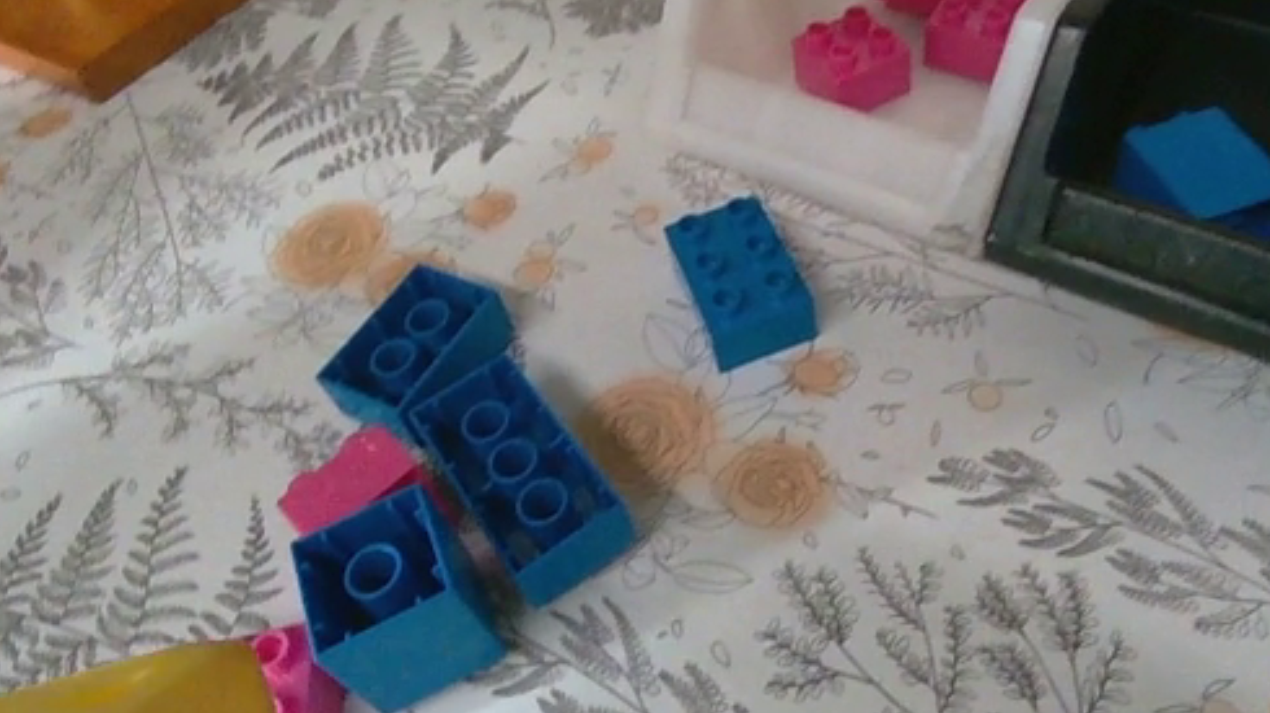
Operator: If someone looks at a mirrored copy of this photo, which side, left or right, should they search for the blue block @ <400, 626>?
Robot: right
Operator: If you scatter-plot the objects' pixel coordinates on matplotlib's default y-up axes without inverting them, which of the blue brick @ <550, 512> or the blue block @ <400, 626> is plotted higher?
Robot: the blue block
